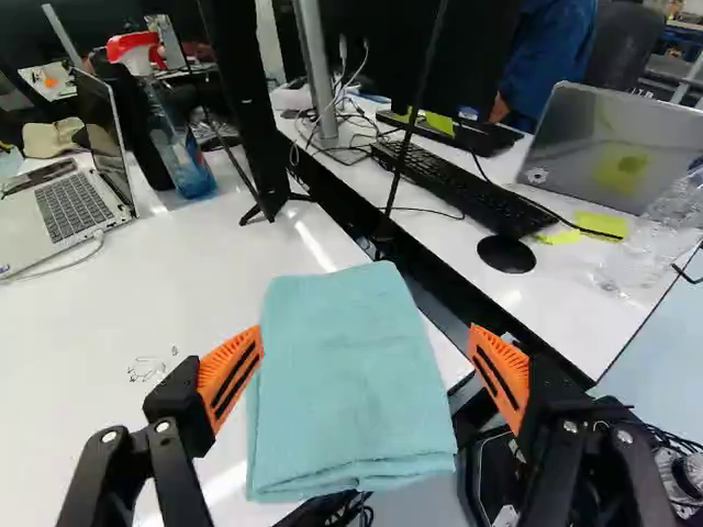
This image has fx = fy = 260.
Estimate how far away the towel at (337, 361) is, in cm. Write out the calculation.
Real size: about 24.4 cm
Edge pixels: (327, 273), (353, 488)
Size in the image = sqrt((353 - 327)^2 + (488 - 273)^2) = 217 px
Distance from the camera = focal length * real size / size in the image = 260 * 24.4 / 217 = 29.2 cm
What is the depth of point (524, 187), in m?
0.563
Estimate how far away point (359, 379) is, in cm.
28.5
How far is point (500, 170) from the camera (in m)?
0.620
